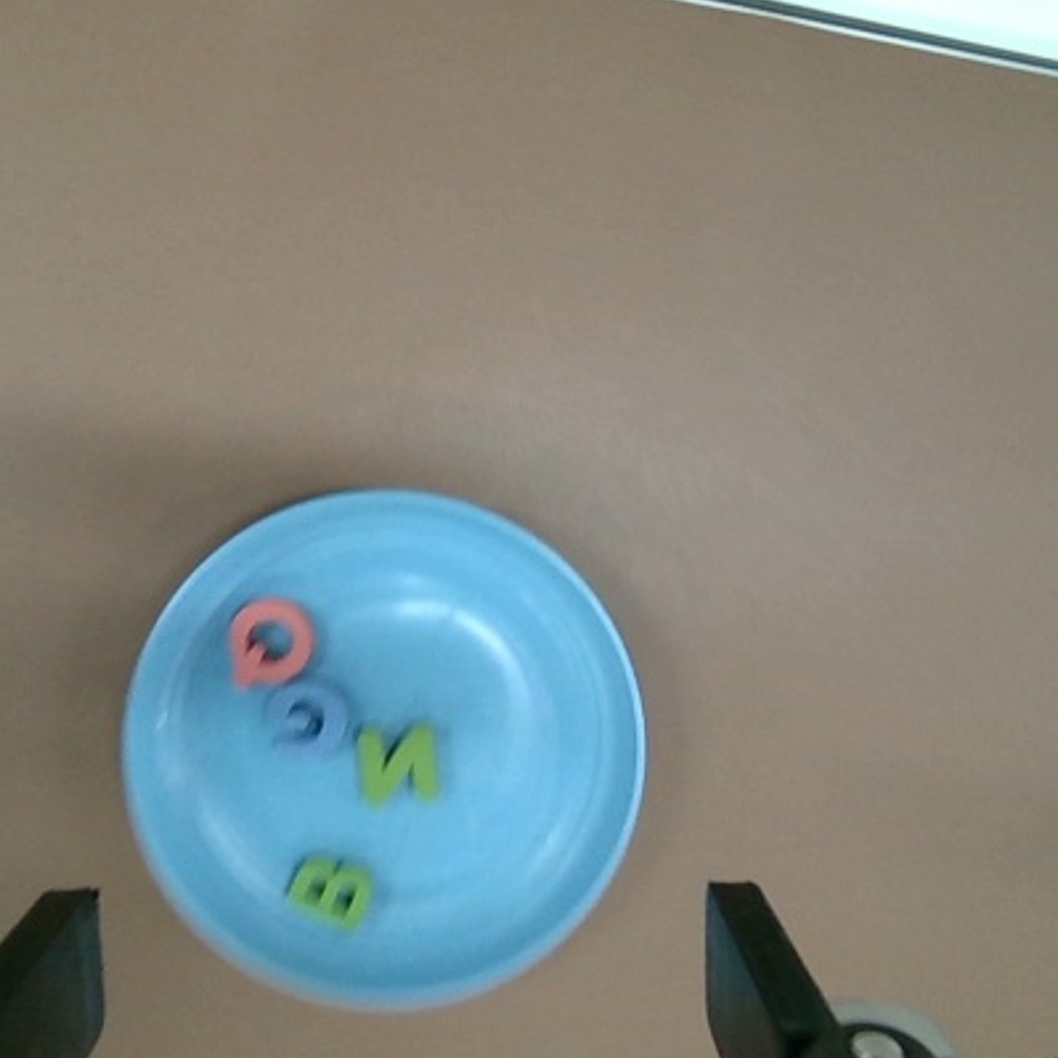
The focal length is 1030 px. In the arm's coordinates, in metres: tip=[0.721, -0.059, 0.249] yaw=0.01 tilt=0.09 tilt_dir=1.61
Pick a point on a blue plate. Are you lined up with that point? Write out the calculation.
Blue plate: at (460, 632)
Going straight down, the gripper lands at: (439, 662)
Offset right in the image ≈ 0.008 m
Offset up in the image ≈ 0.012 m
Image right, in the arm's axes = (cos(yaw), sin(yaw)) = (cos(0.01), sin(0.01)) = (1.000, 0.010)
Image up, in the arm's axes = (-sin(yaw), cos(yaw)) = (-0.010, 1.000)
Move = offset right × image right + offset up × image up = 0.008 × (1.000, 0.010) + 0.012 × (-0.010, 1.000) = (0.008, 0.012) m
New position = tip + move = (0.721, -0.059) + (0.008, 0.012) = (0.729, -0.047) m
Length of the move = √(0.008² + 0.012²) = 0.014 m
Lined up (within 0.02 m)? 0.014 < 0.02, so yes
